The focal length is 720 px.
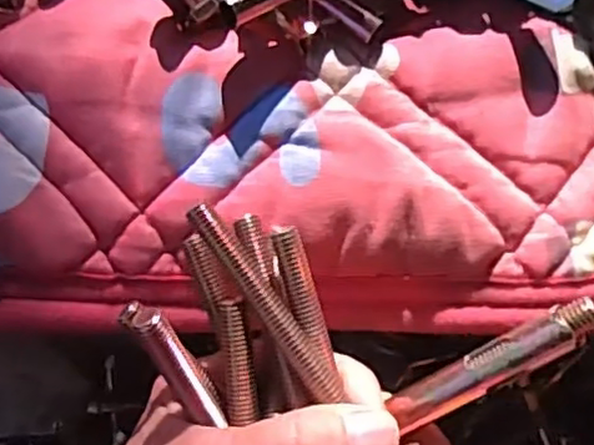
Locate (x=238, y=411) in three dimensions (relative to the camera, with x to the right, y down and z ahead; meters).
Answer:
(-0.018, 0.058, 0.224)

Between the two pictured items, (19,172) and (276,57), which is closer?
(19,172)

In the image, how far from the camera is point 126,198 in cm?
25.8

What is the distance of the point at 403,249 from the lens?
269mm

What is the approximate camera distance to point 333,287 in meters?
0.27

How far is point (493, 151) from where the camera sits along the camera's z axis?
27.7 cm

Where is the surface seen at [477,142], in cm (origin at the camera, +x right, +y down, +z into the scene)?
(6.6, -3.0, 27.7)

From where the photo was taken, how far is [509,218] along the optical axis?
0.27m

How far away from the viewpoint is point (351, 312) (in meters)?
0.28

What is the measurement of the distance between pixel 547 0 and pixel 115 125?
183mm

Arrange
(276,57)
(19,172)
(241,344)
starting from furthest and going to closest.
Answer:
(276,57)
(19,172)
(241,344)

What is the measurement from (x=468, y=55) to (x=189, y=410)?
0.543ft

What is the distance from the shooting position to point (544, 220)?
277 millimetres

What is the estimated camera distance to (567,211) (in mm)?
278

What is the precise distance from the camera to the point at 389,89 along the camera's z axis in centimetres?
27.5

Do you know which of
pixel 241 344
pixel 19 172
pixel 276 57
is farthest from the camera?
pixel 276 57

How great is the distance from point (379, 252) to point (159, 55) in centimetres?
10.8

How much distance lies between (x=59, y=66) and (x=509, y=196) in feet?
0.56

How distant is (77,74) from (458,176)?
0.14 m

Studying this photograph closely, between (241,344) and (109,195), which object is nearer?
(241,344)

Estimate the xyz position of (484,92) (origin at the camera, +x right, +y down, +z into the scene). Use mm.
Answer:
(70, -49, 278)

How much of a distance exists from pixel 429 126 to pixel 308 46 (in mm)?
54

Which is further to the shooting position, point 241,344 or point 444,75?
point 444,75
